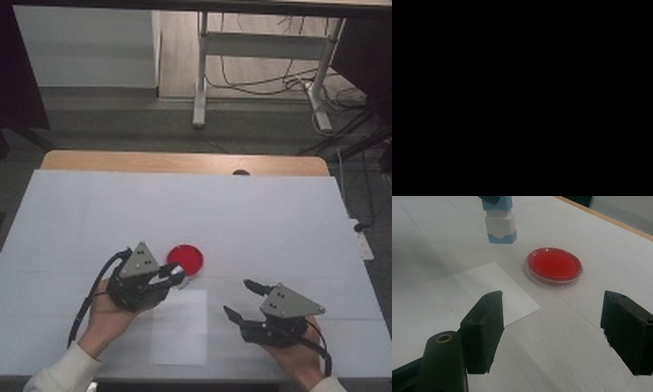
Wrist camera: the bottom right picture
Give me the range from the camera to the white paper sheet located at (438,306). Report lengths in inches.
7.6 inches
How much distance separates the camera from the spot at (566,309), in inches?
7.9 inches
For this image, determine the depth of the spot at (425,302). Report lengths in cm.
19.5 centimetres
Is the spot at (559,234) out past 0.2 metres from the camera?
Yes
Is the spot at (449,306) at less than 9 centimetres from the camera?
No
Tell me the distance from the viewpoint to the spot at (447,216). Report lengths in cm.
35.4 centimetres
